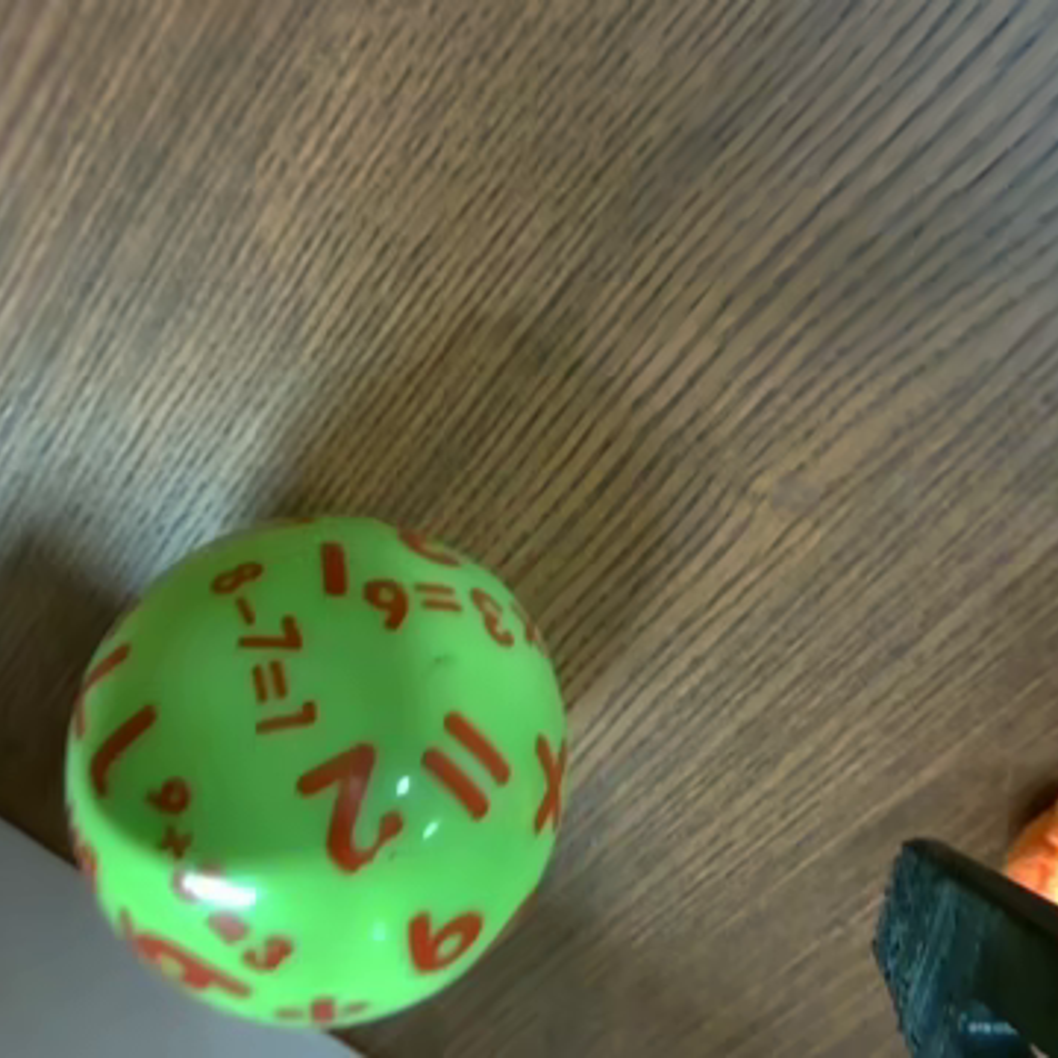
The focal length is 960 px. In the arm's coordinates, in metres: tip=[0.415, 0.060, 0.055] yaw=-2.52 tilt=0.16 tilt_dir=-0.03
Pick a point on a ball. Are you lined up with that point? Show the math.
Ball: pixel (315, 750)
Going straight down, the gripper lands at: (441, 834)
Offset right in the picture ≈ -0.014 m
Offset up in the picture ≈ 0.010 m
Picture right, in the arm's axes = (cos(yaw), sin(yaw)) = (cos(-2.52), sin(-2.52)) = (-0.813, -0.582)
Picture up, in the arm's axes = (-sin(yaw), cos(yaw)) = (0.582, -0.813)
Move = offset right * picture right + offset up * picture up = -0.014 * (-0.813, -0.582) + 0.010 * (0.582, -0.813) = (0.017, 0.000) m
New position = tip + move = (0.415, 0.060) + (0.017, 0.000) = (0.432, 0.060) m
Distance to move = sqrt(0.017^2 + 0.000^2) = 0.017 m
Lined up (within 0.02 m)? 0.017 < 0.02, so yes
